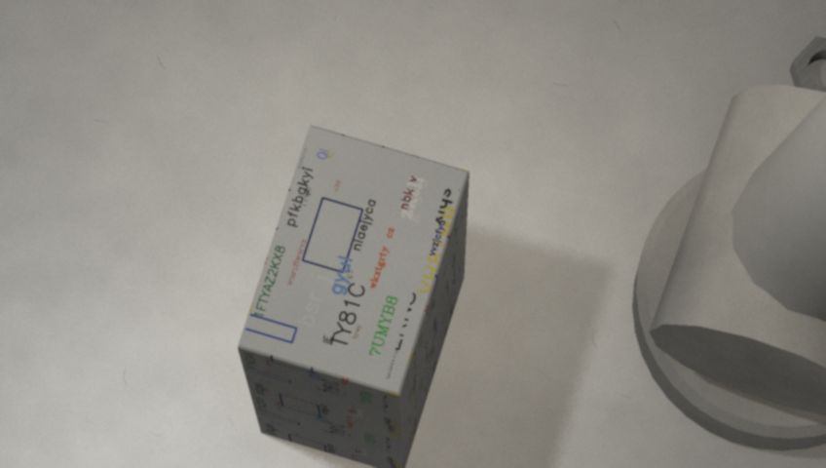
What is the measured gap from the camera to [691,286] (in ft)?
3.807

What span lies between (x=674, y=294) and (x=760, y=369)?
4.5cm

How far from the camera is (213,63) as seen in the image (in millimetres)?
1310

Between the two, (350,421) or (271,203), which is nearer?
(350,421)

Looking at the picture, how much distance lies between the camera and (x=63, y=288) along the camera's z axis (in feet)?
4.220

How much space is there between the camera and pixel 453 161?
129.9cm

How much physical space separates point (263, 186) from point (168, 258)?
0.050m

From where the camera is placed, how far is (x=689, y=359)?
3.944 feet

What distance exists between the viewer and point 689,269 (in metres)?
1.166

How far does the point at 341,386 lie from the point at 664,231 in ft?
0.631

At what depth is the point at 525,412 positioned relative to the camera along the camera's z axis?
1273mm

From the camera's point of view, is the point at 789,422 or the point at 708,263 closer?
the point at 708,263

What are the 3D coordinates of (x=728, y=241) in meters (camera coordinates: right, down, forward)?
(0.117, 0.003, 1.155)

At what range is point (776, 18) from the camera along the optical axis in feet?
4.310

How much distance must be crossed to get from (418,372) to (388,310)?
65 millimetres

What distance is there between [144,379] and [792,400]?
26.7 centimetres

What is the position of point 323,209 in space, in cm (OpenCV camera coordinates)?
(-3.2, -0.9, 112.2)

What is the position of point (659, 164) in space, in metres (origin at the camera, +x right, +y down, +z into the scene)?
(0.103, -0.029, 1.298)

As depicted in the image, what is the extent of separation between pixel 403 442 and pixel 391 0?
8.27 inches

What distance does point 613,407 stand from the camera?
4.176ft
